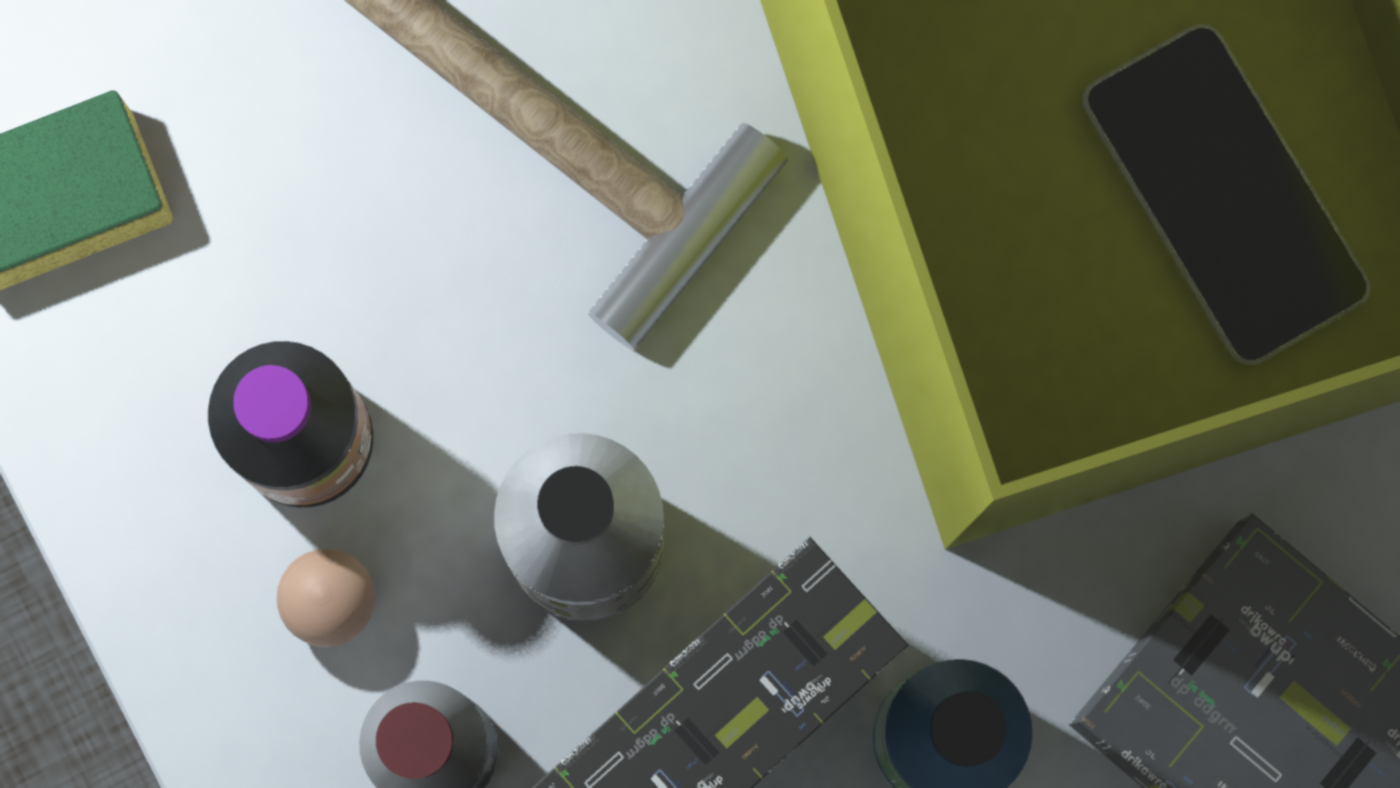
Say the depth of the hammer @ <596, 164>.
Answer: About 4.8 feet.
Say the depth of the bottle @ <581, 526>.
Answer: About 4.2 feet.
Say the depth of the ball @ <325, 597>.
Answer: About 4.7 feet.
Say the depth of the phone @ <1225, 195>.
Answer: About 4.9 feet.
Say the depth of the surface at <1283, 71>.
Answer: About 4.9 feet.
Say the depth of the surface at <1028, 207>.
Answer: About 4.9 feet.
the surface at <951, 394> vs the surface at <1174, 77>, which is further away
Answer: The surface at <1174, 77>, it's more distant.
What's the distance to the surface at <1202, 164> from the camera position?
Answer: 4.9 feet from the camera.
